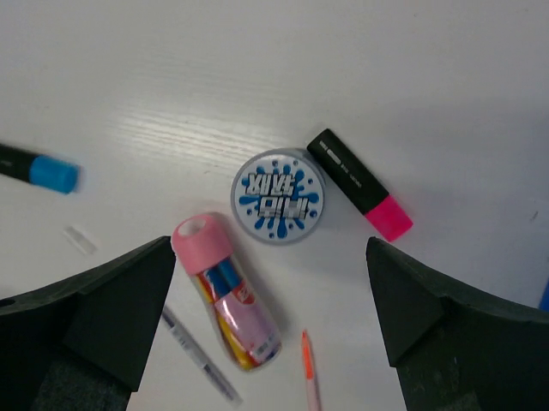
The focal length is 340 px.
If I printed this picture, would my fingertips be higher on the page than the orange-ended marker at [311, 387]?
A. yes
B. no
A
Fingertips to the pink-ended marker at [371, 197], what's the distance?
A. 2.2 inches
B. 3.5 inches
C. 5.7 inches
C
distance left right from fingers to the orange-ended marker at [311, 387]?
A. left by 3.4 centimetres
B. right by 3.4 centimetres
B
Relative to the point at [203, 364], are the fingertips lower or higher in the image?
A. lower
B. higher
B
